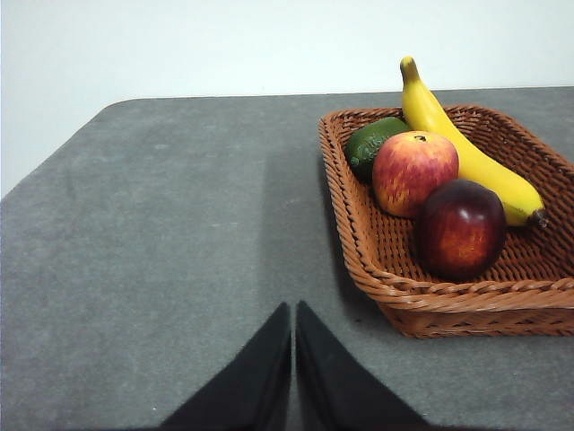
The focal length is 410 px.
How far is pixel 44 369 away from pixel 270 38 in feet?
1.849

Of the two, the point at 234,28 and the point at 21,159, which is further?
the point at 21,159

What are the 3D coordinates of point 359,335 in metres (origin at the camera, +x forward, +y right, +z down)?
(0.262, 0.042, 0.076)

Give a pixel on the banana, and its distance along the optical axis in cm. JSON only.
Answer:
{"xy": [466, 153], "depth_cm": 36.8}

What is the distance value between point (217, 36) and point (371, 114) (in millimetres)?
336

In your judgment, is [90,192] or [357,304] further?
[90,192]

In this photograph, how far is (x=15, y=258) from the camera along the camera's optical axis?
0.332 metres

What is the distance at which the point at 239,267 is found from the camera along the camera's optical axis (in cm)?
32.1

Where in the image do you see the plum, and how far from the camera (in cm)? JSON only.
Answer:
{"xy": [459, 229], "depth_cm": 26.2}

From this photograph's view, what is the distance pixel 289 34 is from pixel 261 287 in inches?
19.18

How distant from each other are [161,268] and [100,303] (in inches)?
1.95

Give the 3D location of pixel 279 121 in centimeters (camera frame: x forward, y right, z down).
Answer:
(59.7, -2.1, -13.9)

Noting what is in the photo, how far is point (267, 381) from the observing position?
0.080 metres

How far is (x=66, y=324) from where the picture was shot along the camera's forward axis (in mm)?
273

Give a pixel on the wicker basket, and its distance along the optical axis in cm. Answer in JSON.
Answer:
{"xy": [359, 243], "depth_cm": 24.3}

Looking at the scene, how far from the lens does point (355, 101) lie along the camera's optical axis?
676mm

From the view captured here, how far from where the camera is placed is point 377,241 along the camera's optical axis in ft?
1.082

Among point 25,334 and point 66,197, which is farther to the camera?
point 66,197

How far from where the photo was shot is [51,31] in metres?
0.625

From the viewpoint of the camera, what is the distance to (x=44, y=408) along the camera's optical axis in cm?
22.3

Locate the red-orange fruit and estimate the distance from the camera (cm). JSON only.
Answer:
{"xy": [414, 171], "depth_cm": 32.0}
